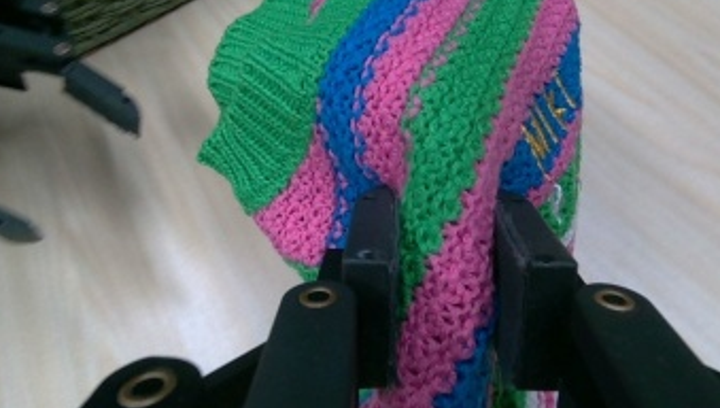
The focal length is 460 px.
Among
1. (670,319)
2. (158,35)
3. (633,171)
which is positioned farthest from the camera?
(158,35)

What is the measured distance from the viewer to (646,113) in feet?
0.766

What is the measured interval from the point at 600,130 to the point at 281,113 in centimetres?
18.0

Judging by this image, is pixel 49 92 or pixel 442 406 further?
pixel 49 92

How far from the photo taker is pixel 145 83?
1.019ft

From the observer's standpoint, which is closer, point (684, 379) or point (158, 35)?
point (684, 379)

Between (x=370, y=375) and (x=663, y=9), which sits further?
(x=663, y=9)

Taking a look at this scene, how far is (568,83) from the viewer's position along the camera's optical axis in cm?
11.9

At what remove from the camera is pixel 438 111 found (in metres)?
0.091

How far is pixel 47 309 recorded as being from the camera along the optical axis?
25.5 cm

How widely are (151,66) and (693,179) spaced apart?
12.96 inches

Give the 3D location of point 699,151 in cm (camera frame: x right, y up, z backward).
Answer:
(17.2, 2.6, -22.0)

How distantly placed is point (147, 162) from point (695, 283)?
296 mm

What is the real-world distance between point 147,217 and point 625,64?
0.927 feet

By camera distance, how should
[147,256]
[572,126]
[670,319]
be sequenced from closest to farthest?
[572,126]
[670,319]
[147,256]

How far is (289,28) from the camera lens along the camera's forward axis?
0.151 metres

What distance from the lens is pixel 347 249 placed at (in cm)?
7.7

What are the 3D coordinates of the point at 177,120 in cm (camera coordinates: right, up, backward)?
(-11.2, 5.2, -29.2)

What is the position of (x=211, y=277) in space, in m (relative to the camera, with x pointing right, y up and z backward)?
(-0.076, -0.038, -0.245)

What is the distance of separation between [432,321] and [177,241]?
0.678ft

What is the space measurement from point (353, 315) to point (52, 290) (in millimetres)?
255

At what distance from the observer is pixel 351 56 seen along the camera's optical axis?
0.107m

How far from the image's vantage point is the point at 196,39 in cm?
31.8
